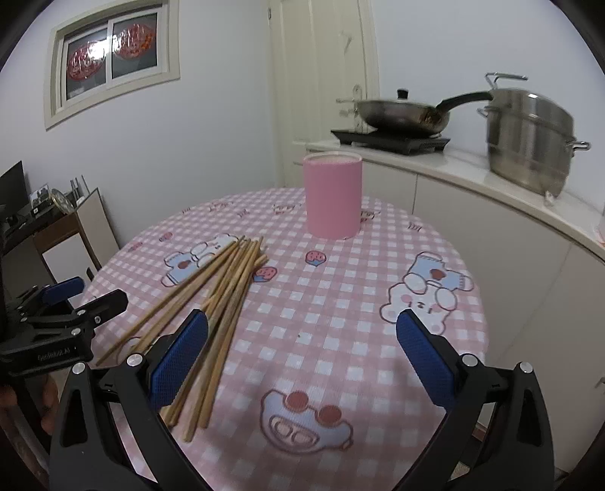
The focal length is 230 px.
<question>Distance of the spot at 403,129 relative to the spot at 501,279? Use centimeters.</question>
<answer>About 47cm.</answer>
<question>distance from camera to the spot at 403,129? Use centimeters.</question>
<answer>I'd say 56cm.</answer>
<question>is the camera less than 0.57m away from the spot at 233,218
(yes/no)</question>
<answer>Yes</answer>
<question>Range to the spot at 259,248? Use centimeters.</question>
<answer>Approximately 30cm.</answer>
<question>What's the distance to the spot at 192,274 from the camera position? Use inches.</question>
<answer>11in or so.</answer>
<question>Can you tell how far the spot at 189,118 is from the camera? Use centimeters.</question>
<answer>I'd estimate 128cm.</answer>
